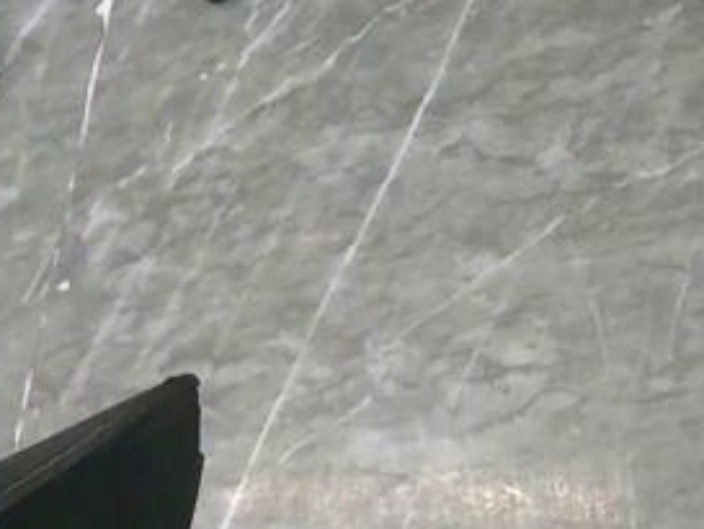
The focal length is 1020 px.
If you stretched a string from pixel <78, 107> straight to pixel <109, 55>, how long would it be?
Answer: ~0.032 m
Measure how much further back pixel <413, 9> is relative to pixel <362, 424>.
Answer: ~0.067 m
how far is it pixel <76, 11> to pixel <63, 215>
Answer: ~0.125 m
Could you estimate how far pixel <137, 9> is from the camera?
Answer: ~0.562 m
how far is pixel <137, 9> from pixel <413, 9> in real life
Answer: ~0.164 m
